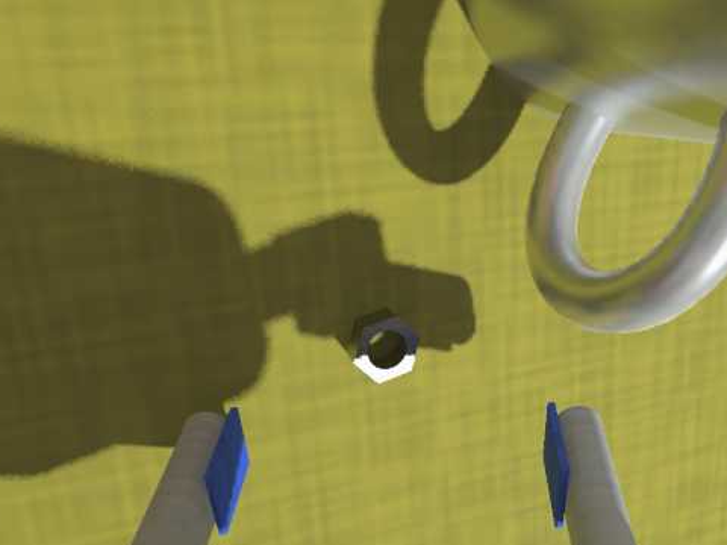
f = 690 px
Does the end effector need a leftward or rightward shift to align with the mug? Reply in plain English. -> From the hand's current position, the mug is to the right.
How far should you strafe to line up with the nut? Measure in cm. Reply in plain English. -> The TCP must translate sideways to align with the nut, by 0.1 cm to the left.
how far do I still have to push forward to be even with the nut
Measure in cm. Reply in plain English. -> The axial distance from the jaws to the nut is 1.7 cm.
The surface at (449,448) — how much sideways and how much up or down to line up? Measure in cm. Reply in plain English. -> To aim the arm at the surface at (449,448), jog it 1.1 cm to the right and 2.3 cm down.
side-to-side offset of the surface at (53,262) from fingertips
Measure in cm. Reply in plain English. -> With respect to the gripper tips, the lateral displacement of the surface at (53,262) is 5.9 cm to the left.
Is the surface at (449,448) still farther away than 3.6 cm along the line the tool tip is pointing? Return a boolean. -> False
